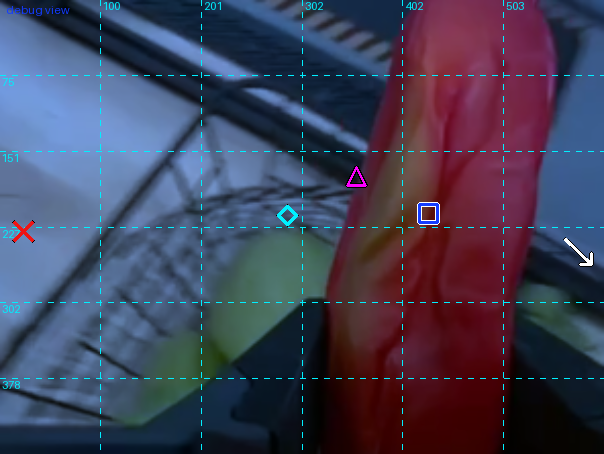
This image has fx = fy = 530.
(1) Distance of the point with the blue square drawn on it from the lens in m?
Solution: around 0.080 metres
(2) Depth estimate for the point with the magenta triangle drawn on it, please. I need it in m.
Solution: around 0.363 metres
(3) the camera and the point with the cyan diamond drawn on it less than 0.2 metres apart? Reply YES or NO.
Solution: NO
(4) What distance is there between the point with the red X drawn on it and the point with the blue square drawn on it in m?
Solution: around 0.333 metres
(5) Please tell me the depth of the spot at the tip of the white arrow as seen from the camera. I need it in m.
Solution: around 0.352 metres
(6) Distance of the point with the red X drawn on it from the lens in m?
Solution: around 0.349 metres
